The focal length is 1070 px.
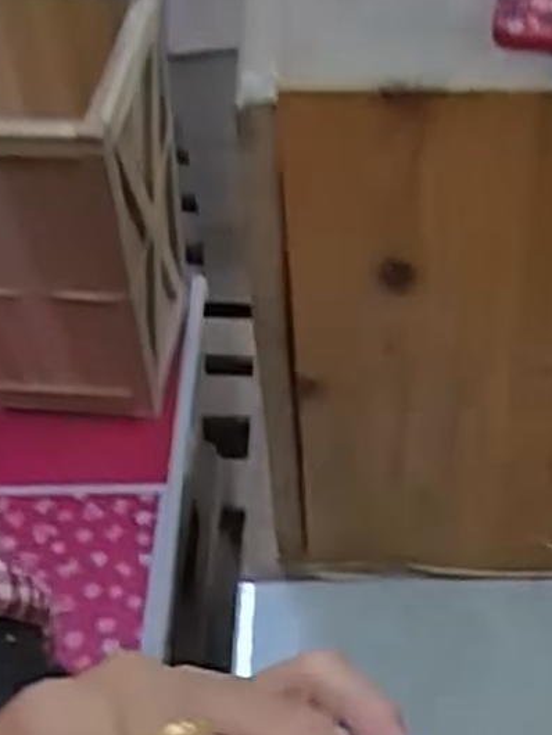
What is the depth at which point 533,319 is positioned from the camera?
0.553 metres

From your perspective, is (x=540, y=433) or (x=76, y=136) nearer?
(x=540, y=433)

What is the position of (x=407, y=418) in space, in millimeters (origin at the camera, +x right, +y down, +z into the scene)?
(76, 29, 615)

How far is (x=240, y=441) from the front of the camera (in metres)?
1.711

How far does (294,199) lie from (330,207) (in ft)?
0.059

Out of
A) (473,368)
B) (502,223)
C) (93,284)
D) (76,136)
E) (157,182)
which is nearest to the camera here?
(502,223)

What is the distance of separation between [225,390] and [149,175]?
0.599 metres

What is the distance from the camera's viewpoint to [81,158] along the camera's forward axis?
36.94 inches

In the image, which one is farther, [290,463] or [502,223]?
[290,463]

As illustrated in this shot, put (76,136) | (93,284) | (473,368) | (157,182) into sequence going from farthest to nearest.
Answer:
(157,182), (93,284), (76,136), (473,368)

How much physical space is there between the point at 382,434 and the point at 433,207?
6.56 inches

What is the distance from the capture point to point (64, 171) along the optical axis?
3.125 ft

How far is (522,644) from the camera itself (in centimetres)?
67.6

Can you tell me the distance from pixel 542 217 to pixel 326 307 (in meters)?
0.123

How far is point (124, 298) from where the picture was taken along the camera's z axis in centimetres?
107.0

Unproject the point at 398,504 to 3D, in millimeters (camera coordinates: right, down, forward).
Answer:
(77, 85, 661)

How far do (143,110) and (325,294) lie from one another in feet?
1.842

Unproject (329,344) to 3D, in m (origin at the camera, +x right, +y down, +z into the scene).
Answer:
(0.029, -0.012, 0.587)

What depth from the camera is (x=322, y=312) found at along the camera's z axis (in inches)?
22.53

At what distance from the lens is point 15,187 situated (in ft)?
3.177

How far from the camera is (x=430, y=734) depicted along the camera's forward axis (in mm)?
648

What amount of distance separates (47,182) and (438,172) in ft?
1.803
